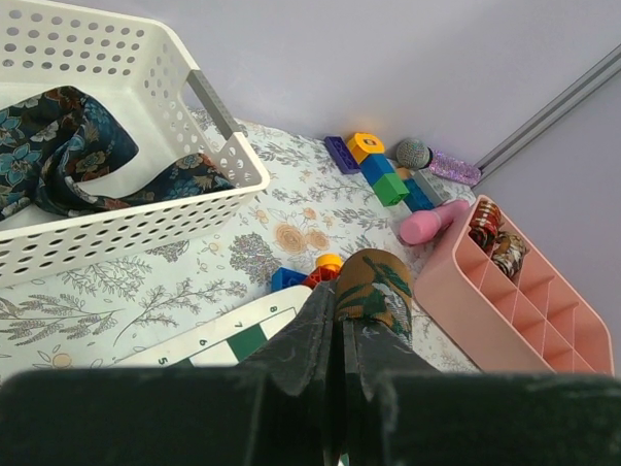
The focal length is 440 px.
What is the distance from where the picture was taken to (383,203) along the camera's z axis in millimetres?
656

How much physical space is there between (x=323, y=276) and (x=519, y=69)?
489 mm

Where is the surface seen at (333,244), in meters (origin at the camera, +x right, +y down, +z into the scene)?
(0.029, 0.014, 0.539)

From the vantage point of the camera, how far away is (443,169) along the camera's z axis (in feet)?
2.592

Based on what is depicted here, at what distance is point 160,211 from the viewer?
0.334 m

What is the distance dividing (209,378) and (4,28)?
0.444 metres

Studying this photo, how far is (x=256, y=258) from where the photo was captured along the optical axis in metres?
0.459

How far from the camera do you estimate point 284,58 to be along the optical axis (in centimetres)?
52.6

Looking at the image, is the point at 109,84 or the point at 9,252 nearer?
the point at 9,252

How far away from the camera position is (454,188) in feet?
2.731

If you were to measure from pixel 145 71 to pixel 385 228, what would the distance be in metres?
0.355

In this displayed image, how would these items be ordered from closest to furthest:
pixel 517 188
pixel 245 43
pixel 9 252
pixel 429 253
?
pixel 9 252 → pixel 245 43 → pixel 429 253 → pixel 517 188

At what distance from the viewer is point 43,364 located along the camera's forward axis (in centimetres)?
30.2

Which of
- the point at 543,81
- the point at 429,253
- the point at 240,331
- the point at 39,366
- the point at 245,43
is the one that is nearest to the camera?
the point at 39,366

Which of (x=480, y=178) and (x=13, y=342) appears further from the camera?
(x=480, y=178)

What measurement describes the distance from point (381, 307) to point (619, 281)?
2.490ft

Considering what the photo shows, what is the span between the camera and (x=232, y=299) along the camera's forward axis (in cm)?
41.4

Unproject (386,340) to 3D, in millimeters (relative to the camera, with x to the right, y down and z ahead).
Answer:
(16, 23, 92)

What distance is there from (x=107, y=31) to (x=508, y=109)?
24.78 inches

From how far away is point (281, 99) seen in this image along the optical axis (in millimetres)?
583

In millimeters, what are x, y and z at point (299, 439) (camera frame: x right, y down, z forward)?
(-1, 25, 52)

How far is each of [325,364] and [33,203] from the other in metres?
0.352

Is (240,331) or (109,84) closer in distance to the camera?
(240,331)
